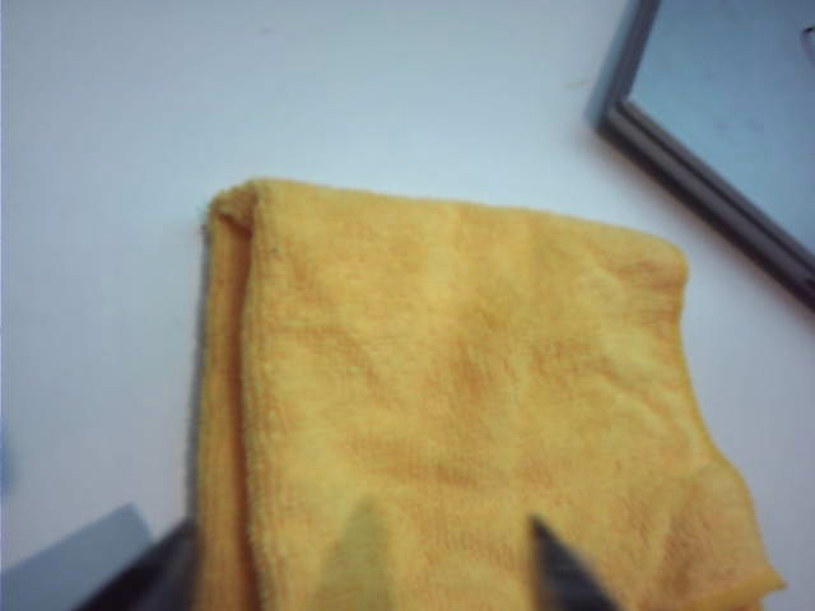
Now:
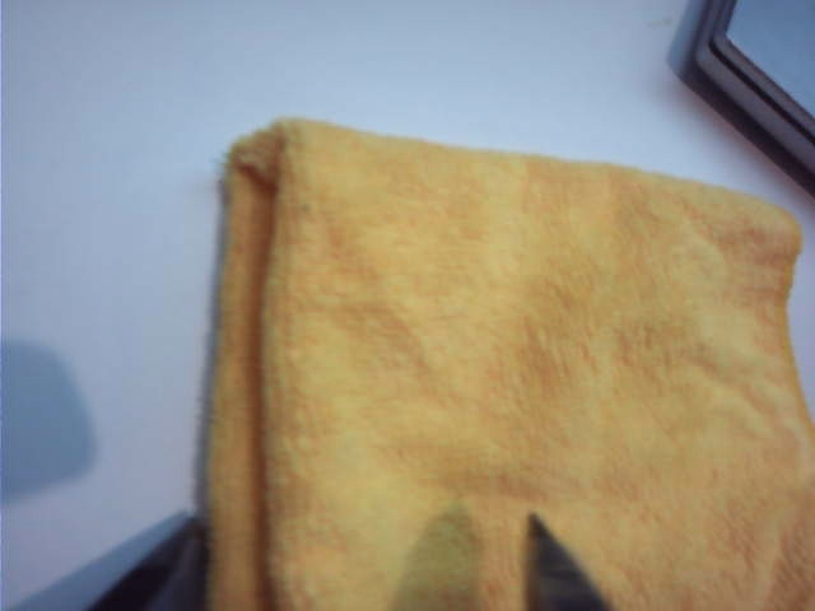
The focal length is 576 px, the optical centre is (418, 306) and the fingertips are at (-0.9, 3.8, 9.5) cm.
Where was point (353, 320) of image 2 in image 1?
[314, 339]
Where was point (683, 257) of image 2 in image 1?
[587, 286]
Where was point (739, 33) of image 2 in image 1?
[640, 96]
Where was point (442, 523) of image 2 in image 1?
[389, 504]
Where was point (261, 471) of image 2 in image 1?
[242, 461]
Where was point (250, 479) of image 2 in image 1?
[232, 468]
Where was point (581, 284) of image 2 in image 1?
[502, 308]
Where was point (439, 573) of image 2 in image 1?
[387, 544]
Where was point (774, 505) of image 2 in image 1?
[667, 491]
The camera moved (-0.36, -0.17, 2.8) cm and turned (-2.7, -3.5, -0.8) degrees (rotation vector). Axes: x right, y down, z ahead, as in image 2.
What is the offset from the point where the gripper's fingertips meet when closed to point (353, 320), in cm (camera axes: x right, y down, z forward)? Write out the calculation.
In image 1: (314, 339)
Lens distortion: small
Corrected for the turn = (314, 339) rotated by (2.7, 3.5, 0.8) degrees = (350, 310)
Disparity in y = 310 - 320 = -10 px
Pixels from centre = 310 - 306 = 4 px
Depth = (focal length * move down - pixels from centre * move ahead) / disparity = (576 * (-0.17) - 4 * 2.8) / (-10) = (-97.92 - 11.2) / (-10) = -109.12 / (-10) = 10.9 cm
Right of the camera = (x - centre x) * depth / focal length = (353 - 418) * 10.9 / 576 = -1.2 cm
Down from the camera = (y - centre y) * depth / focal length = (320 - 306) * 10.9 / 576 = 0.3 cm
From the fingertips = (right, down, depth) - fingertips = (-1.2, 0.3, 10.9) - (-0.9, 3.8, 9.5) = (-0.3, -3.5, 1.4) cm
Would the fingertips close on that exact spot? no
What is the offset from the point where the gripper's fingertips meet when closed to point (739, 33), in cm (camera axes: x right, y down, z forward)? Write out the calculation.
In image 1: (640, 96)
Lens distortion: small
Corrected for the turn = (640, 96) rotated by (2.7, 3.5, 0.8) degrees = (689, 62)
Disparity in x = 689 - 739 = -50 px
Pixels from centre = 689 - 418 = 271 px
Depth = (focal length * move right - pixels from centre * move ahead) / disparity = (576 * (-0.36) - 271 * 2.8) / (-50) = (-207.36 - 758.8) / (-50) = -966.16 / (-50) = 19.3 cm
Right of the camera = (x - centre x) * depth / focal length = (739 - 418) * 19.3 / 576 = 10.8 cm
Down from the camera = (y - centre y) * depth / focal length = (33 - 306) * 19.3 / 576 = -9.1 cm
From the fingertips = (right, down, depth) - fingertips = (10.8, -9.1, 19.3) - (-0.9, 3.8, 9.5) = (11.7, -12.9, 9.8) cm
Would the fingertips close on that exact spot? no
